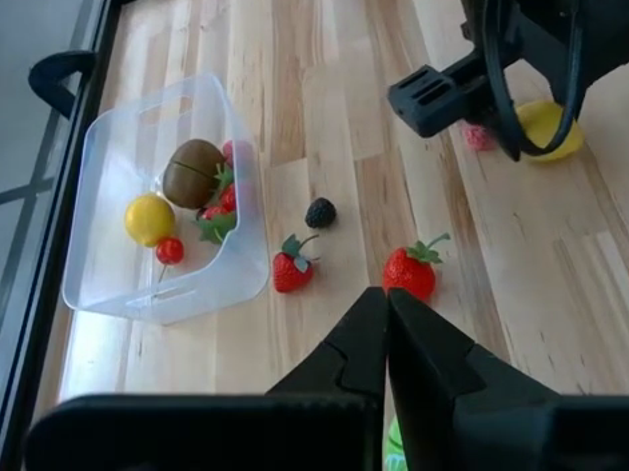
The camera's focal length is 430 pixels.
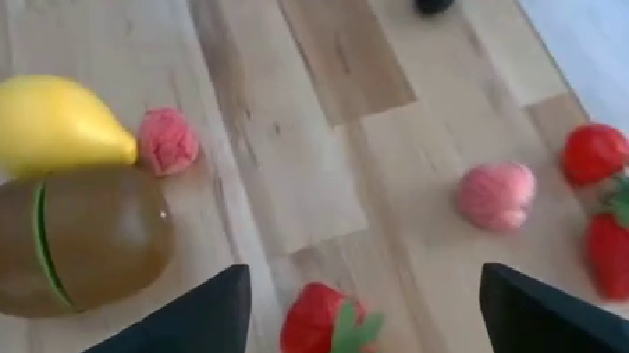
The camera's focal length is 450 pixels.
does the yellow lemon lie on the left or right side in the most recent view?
Left
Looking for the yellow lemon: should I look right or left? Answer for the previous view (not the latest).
Right
